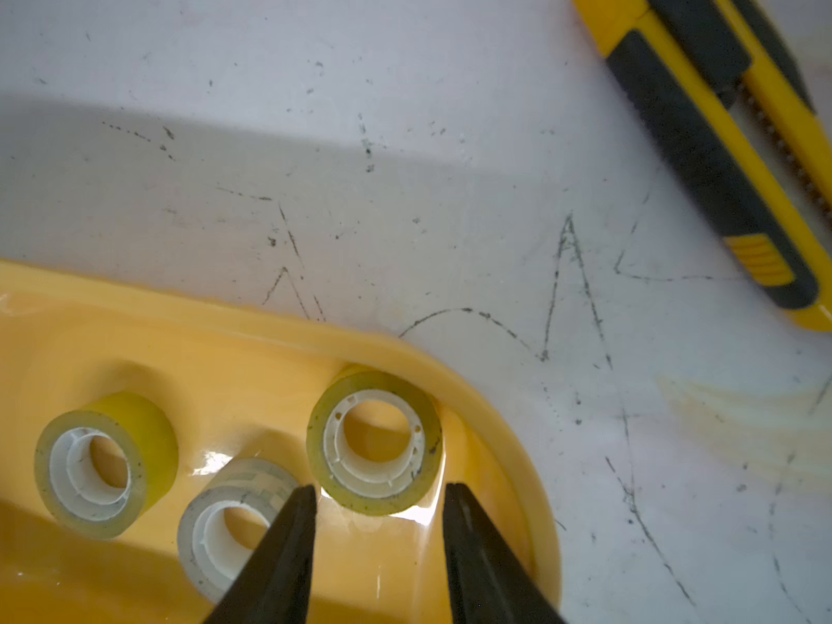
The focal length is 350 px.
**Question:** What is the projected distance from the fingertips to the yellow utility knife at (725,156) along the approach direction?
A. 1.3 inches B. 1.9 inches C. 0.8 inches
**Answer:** B

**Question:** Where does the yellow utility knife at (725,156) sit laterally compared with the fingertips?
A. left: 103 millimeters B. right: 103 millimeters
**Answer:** B

